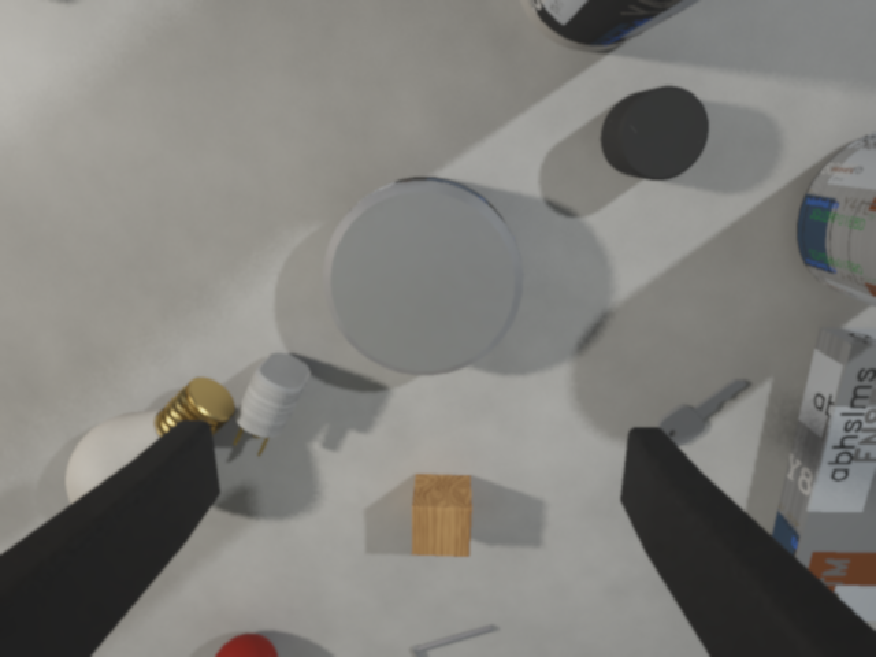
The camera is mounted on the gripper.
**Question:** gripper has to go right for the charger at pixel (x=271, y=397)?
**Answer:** Nope.

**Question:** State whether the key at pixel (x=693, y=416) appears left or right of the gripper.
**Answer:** Right.

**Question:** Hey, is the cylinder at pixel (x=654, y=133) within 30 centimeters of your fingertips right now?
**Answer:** Yep.

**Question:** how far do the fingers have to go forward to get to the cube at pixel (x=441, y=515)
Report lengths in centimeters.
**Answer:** 11.8 centimeters.

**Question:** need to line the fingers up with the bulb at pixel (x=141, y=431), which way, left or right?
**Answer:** Left.

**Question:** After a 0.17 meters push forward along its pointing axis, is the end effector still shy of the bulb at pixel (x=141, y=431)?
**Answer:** Nope.

